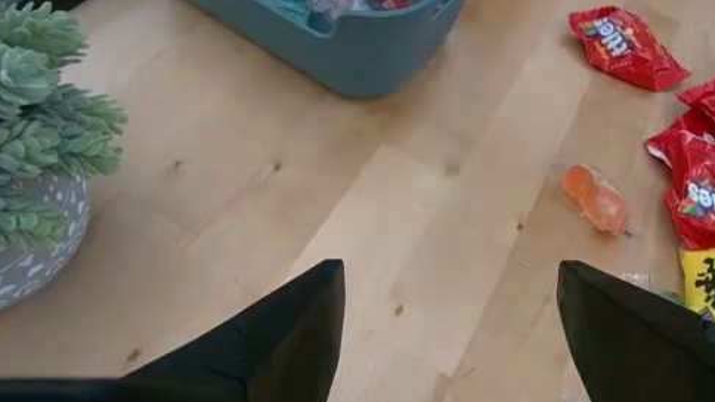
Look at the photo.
### the candy at (627, 53) how wide
Use centimetres.
4.7 cm.

### How long is the candy at (627, 53) at its longest point (centimetres)?
7.7 cm.

### How far would I have to move to get from the candy at (627, 53) to the teal bin at (364, 52) in a straight line (centimetres)?
20.2 cm.

